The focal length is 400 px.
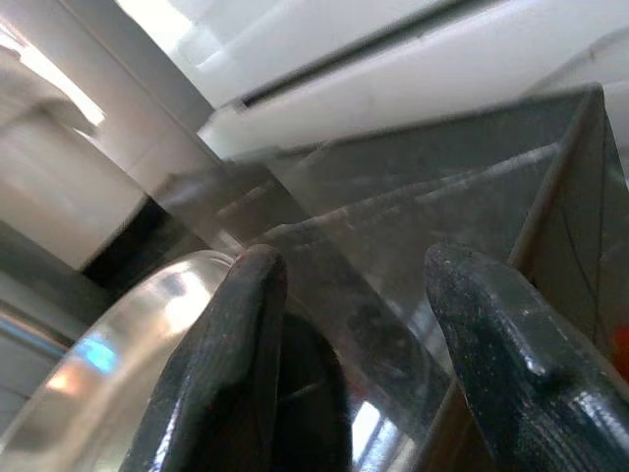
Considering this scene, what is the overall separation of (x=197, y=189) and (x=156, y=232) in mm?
71

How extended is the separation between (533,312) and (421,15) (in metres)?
0.250

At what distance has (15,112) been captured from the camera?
0.395 m

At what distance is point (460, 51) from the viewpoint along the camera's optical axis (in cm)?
25.0

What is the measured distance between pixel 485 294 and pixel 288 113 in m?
0.369

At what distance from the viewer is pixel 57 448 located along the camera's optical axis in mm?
234

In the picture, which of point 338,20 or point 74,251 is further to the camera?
point 74,251

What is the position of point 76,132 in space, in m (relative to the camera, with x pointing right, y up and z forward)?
(-0.267, 0.110, 0.441)

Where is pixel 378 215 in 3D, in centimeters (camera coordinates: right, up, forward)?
(3.4, 0.7, 20.8)

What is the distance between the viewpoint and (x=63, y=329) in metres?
0.301

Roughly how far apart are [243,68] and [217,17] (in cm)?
5.3

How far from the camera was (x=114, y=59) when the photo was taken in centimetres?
57.7

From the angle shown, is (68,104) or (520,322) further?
(68,104)

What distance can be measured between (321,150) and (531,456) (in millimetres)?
287

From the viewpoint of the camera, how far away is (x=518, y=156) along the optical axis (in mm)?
176

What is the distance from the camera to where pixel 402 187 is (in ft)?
0.700

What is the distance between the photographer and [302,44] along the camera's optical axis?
0.333 meters

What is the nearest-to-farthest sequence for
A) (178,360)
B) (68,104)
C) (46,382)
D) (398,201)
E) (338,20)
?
(178,360) < (398,201) < (46,382) < (338,20) < (68,104)

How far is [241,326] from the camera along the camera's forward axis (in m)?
0.065

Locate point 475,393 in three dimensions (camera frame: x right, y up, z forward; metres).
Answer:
(0.031, -0.032, 0.076)

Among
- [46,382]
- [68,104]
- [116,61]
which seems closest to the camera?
[46,382]

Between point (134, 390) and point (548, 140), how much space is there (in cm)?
26.2

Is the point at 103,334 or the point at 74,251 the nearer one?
the point at 103,334
